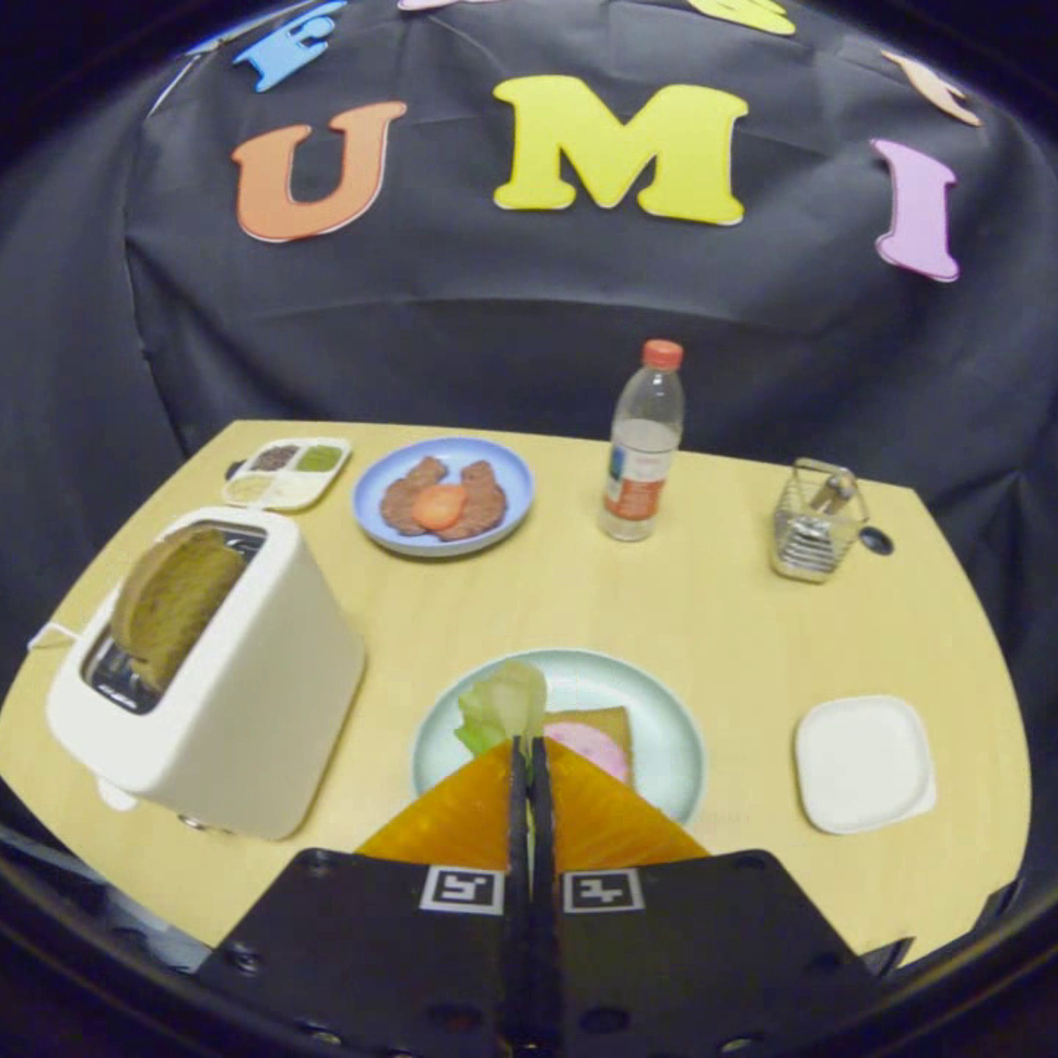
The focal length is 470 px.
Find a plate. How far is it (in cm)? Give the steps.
Location: (460, 450)
Endpoints: (354, 512), (533, 482)
Size in the image = sqrt((533 - 354)^2 + (512 - 482)^2) = 181 px
True size: about 20.5 cm
Distance = focal length * true size / size in the image = 470 * 20.5 / 181 = 53.2 cm
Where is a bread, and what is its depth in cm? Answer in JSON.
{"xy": [185, 575], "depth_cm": 18.9}
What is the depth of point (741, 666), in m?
0.382
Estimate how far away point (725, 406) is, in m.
0.720
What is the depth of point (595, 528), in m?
0.512
